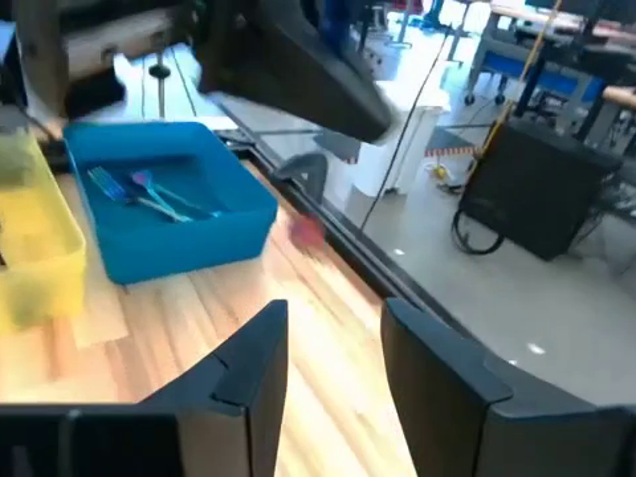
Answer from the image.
whats closer to the camera the surface at (379, 441) or the surface at (476, 133)
A) the surface at (379, 441)
B) the surface at (476, 133)
A) the surface at (379, 441)
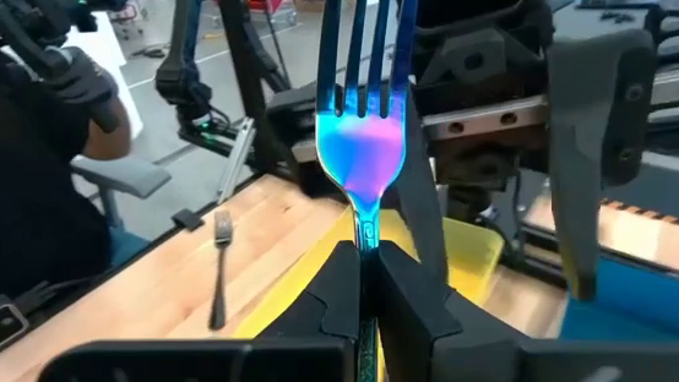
whats closer to the camera the surface at (238, 283) or the surface at (182, 183)
A) the surface at (182, 183)
B) the surface at (238, 283)
B) the surface at (238, 283)
